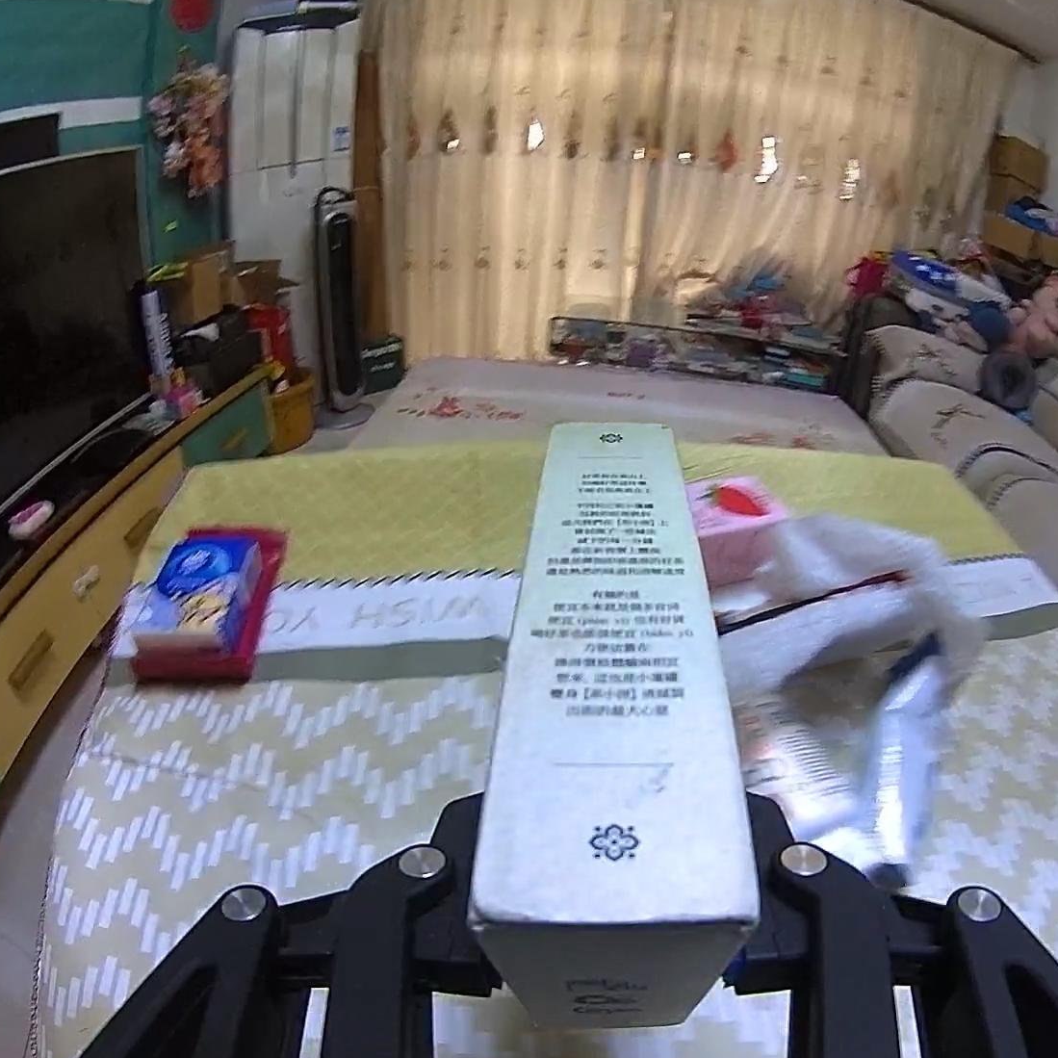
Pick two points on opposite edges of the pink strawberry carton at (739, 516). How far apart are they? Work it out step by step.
Physical size ~ 5.7 cm
Edges: (730, 477), (754, 574)
Apparent size = sqrt((754 - 730)**2 + (574 - 477)**2) = 100 px
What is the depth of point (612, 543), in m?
0.105
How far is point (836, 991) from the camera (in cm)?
5.0
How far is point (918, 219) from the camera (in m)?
2.059
